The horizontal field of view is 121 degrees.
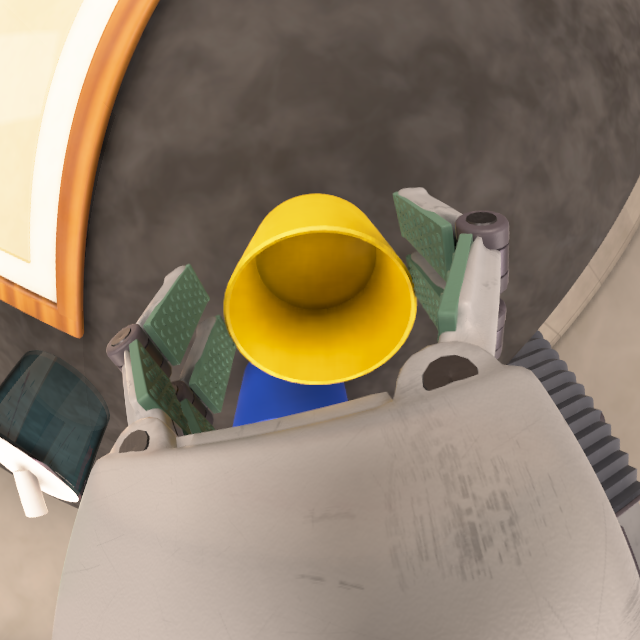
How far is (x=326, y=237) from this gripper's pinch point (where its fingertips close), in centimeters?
7.1

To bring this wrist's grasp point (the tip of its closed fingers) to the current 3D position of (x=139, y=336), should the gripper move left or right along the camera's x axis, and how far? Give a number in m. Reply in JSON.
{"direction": "left", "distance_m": 0.053}

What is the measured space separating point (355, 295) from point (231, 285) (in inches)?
4.23

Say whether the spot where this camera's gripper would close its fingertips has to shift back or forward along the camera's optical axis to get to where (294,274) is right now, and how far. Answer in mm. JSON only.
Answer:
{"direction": "forward", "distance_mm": 75}

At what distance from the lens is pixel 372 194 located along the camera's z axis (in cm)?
22.3

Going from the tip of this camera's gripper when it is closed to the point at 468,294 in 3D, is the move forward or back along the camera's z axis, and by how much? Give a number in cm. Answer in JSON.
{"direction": "back", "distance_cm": 7.6}

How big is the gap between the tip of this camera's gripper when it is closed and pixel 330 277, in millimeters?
80

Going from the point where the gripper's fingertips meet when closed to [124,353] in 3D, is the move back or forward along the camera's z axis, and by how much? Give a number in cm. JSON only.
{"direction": "back", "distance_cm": 4.8}

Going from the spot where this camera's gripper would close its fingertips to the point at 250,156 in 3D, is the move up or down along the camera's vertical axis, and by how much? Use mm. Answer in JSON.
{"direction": "up", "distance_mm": 107}

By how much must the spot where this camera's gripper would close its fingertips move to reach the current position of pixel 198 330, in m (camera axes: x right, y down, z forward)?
(-0.052, 0.020, 0.009)

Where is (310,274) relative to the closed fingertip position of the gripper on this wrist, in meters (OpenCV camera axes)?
(0.000, -0.016, 0.075)

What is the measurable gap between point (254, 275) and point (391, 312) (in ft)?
0.293

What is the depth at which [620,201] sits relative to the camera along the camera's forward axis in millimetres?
216

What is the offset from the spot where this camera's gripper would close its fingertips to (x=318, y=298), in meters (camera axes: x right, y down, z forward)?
(0.005, 0.000, 0.088)

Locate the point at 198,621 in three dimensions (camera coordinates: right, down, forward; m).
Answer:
(-0.013, 0.033, 0.019)

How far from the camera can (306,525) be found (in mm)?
27

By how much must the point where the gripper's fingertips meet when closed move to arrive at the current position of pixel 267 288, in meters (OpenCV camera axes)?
(-0.030, -0.007, 0.080)

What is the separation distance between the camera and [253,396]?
257 millimetres

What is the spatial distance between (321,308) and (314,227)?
0.109 metres

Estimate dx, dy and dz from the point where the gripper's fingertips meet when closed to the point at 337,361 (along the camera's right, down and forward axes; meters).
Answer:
(0.017, 0.040, 0.053)
